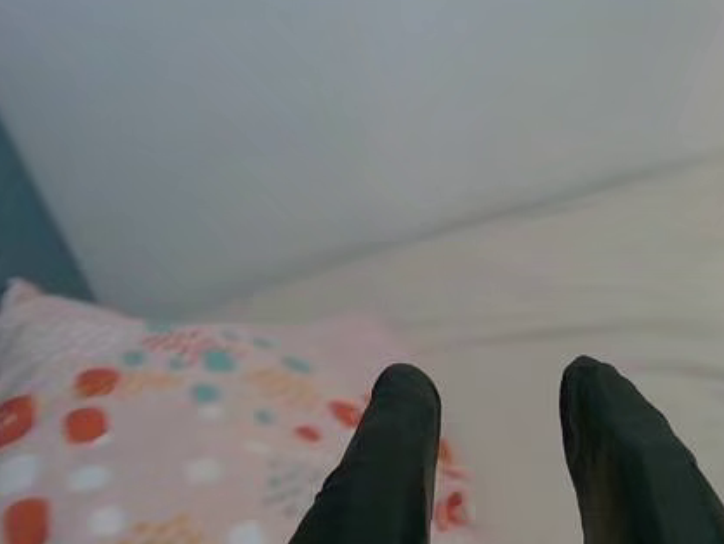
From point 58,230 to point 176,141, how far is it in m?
0.173

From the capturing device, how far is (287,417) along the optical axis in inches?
18.96

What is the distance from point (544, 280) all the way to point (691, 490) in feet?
2.556

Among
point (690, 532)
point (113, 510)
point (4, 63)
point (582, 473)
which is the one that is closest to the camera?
point (690, 532)

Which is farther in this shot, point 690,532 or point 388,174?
point 388,174

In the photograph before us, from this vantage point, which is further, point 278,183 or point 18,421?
point 278,183

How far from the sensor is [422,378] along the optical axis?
0.095 metres

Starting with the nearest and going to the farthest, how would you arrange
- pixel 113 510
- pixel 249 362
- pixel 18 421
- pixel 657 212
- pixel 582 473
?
pixel 582 473 → pixel 113 510 → pixel 18 421 → pixel 249 362 → pixel 657 212

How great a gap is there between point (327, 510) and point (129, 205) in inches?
33.34

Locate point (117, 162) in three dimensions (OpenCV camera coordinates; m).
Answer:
(-0.278, -0.123, 0.846)

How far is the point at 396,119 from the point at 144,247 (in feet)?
1.136

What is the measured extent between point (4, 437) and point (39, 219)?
1.397ft

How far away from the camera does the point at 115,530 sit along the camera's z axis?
367 millimetres

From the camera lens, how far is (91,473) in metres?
0.401

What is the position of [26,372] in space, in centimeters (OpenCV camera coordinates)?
(-22.2, 6.8, 48.6)

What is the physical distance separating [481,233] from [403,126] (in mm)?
174

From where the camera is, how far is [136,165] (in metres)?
0.853

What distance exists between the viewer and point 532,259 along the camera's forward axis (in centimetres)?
86.5

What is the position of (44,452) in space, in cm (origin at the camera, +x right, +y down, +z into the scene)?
(-18.2, 10.4, 41.5)

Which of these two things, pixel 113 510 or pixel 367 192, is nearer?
pixel 113 510

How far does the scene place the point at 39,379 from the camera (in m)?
0.478

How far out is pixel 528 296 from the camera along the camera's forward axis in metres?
0.803

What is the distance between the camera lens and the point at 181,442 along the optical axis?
427 mm
